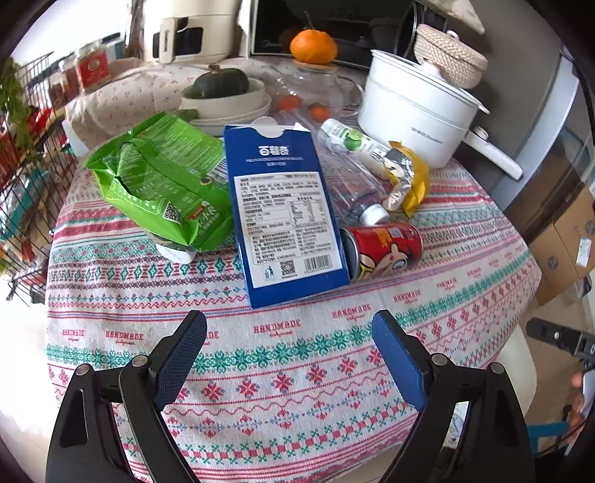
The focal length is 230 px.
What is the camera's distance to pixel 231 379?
15.4 cm

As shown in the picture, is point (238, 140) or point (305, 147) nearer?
point (238, 140)

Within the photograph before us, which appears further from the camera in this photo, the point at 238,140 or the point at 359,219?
the point at 359,219

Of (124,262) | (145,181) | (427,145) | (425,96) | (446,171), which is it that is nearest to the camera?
(145,181)

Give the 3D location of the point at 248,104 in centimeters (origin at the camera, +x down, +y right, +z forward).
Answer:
(-22.9, -6.6, 30.0)

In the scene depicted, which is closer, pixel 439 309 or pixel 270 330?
pixel 270 330

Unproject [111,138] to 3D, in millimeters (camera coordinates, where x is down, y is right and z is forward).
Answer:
(-227, -363, 311)

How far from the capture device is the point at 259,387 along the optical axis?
154 millimetres

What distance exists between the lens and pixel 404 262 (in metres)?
0.198

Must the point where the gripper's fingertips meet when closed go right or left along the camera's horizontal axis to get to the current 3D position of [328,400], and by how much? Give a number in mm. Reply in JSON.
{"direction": "right", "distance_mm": 30}

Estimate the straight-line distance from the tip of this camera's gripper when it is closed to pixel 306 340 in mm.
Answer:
66

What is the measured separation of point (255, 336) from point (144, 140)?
0.225m

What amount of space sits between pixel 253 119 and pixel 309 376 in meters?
0.361

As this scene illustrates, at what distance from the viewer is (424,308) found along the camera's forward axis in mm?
211

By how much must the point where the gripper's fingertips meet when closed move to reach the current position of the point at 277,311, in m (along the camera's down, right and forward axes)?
(0.018, -0.012, 0.062)

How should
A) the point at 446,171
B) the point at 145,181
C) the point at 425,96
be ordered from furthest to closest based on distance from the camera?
the point at 446,171 → the point at 425,96 → the point at 145,181

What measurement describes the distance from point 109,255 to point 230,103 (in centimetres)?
26.7

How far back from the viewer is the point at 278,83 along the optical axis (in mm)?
338

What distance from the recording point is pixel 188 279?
19.6 cm

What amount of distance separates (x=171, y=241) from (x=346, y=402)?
18.9 centimetres

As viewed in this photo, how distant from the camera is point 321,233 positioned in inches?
7.58

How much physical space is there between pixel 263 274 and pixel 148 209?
100 millimetres

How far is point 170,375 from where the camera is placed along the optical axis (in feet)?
0.223

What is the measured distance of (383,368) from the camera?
172 mm

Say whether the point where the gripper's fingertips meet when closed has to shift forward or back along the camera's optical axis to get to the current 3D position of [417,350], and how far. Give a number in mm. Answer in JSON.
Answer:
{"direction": "back", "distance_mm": 57}

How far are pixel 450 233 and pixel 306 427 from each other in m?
0.314

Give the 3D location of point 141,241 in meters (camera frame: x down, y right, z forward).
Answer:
(-0.010, -0.164, 0.210)
